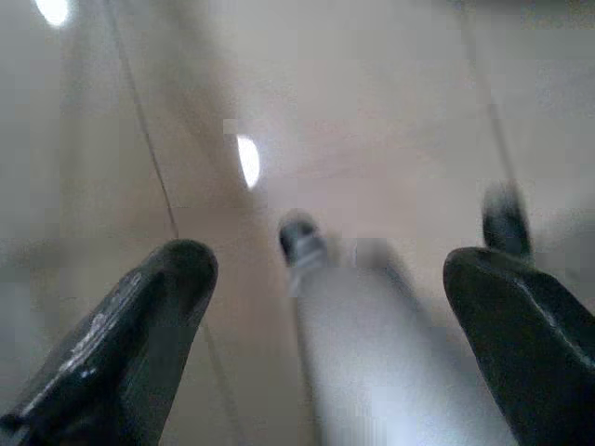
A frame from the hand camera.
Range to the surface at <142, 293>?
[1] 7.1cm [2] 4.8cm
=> [1] 7.1cm
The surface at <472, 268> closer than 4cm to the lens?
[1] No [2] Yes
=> [1] No
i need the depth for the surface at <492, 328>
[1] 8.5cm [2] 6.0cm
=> [1] 8.5cm
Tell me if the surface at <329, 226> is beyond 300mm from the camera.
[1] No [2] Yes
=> [2] Yes
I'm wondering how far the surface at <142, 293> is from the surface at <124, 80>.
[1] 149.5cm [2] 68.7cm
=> [2] 68.7cm
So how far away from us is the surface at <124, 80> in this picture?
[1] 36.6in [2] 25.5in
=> [2] 25.5in
